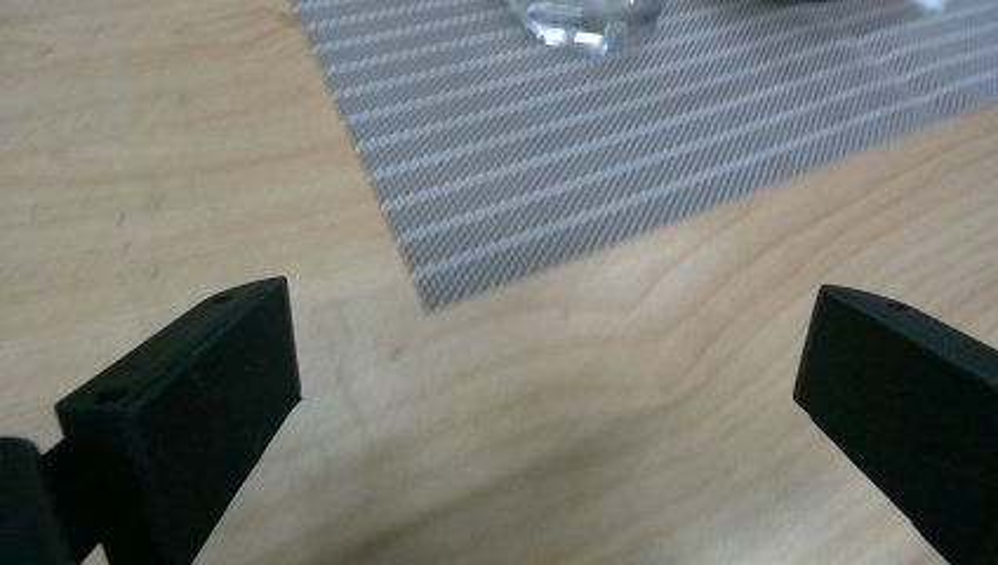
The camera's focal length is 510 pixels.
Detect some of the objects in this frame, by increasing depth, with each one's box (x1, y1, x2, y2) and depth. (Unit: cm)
black object: [0, 278, 301, 565]; 6.7 cm
gray striped placemat: [297, 0, 998, 308]; 17.0 cm

